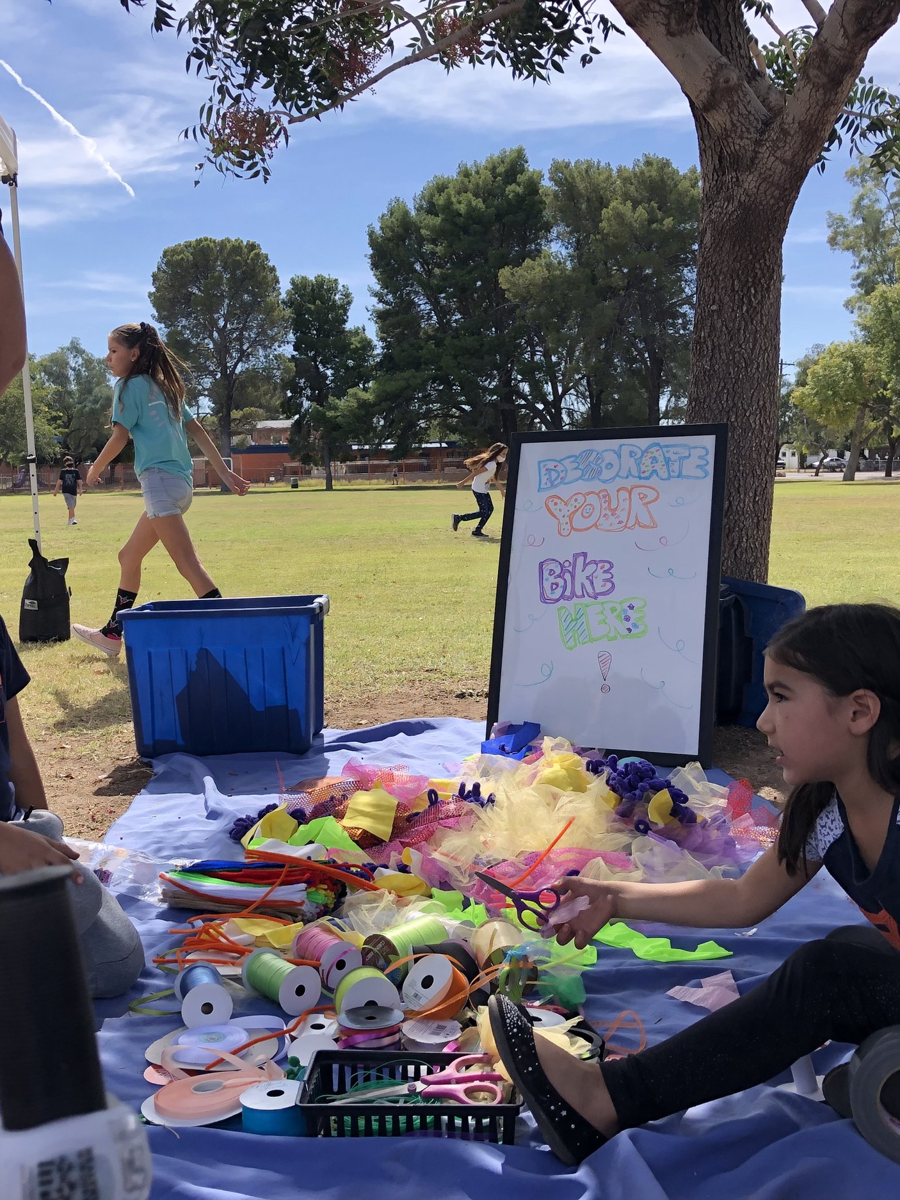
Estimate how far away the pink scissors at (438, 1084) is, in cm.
223.2
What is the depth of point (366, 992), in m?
2.514
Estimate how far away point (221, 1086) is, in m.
2.262
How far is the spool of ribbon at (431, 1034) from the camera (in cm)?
247.9
